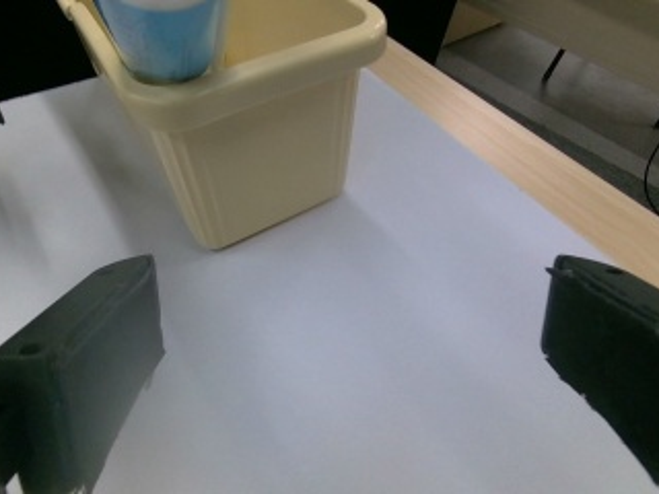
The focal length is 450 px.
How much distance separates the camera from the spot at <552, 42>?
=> 52.7 inches
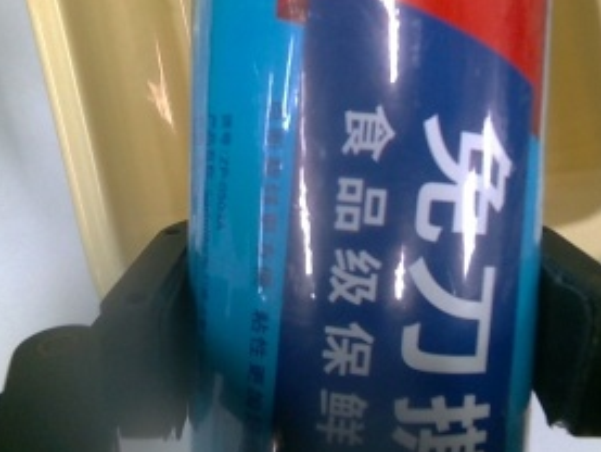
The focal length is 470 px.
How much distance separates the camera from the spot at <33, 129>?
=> 11.1 inches
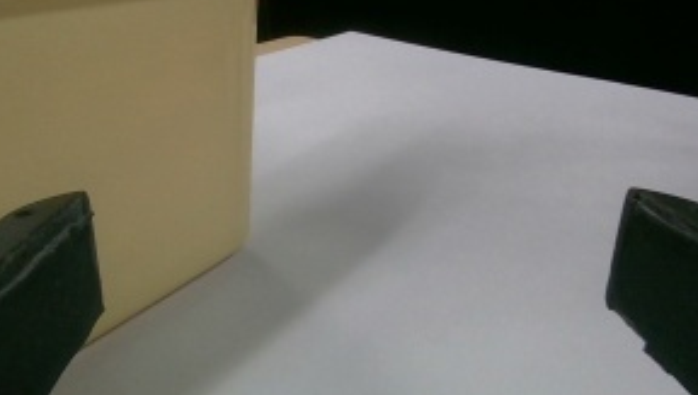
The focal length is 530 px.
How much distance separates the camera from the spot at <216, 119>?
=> 8.7 inches
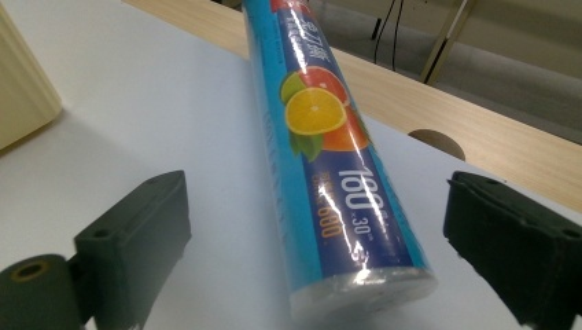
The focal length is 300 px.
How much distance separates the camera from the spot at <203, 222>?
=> 6.6 inches
